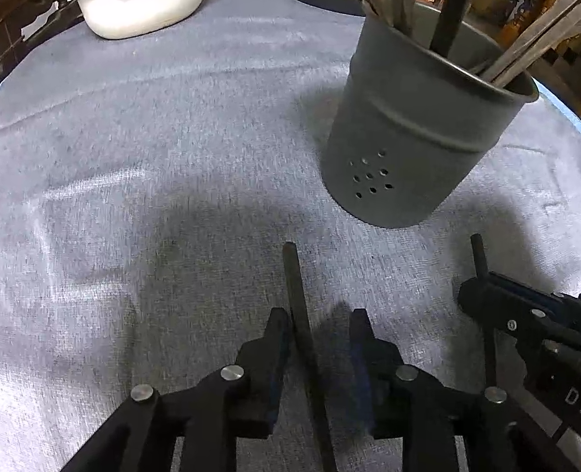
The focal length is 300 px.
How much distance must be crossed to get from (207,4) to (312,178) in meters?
0.34

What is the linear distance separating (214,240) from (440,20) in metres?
0.14

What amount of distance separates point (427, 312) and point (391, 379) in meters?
0.08

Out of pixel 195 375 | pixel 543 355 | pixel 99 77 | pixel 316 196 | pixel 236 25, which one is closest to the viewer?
pixel 543 355

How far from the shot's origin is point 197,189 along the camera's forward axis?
168mm

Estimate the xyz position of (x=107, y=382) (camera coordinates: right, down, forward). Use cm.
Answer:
(-9.0, 6.9, 11.0)

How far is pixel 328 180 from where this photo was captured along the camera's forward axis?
0.17 meters

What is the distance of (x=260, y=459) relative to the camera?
10.3 centimetres

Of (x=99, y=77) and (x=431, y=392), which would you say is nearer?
(x=431, y=392)

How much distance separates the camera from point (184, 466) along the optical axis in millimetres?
47

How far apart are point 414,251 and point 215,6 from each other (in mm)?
388

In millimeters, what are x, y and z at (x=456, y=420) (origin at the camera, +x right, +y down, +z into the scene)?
(44, 51, 60)

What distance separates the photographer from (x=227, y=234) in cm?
15.8

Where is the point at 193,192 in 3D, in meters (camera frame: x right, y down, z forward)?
(-0.057, -0.025, 0.166)

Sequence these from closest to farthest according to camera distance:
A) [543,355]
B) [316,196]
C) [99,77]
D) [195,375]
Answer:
[543,355], [195,375], [316,196], [99,77]

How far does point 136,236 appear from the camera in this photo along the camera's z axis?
0.489 feet

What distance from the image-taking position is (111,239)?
0.480ft

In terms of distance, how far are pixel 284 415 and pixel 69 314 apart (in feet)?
0.41

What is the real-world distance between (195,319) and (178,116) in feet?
0.47

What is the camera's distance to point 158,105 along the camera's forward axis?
0.20 metres

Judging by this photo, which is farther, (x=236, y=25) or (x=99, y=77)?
(x=236, y=25)

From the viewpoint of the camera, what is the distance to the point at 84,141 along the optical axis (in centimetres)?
17.7

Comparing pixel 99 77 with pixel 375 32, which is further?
pixel 99 77
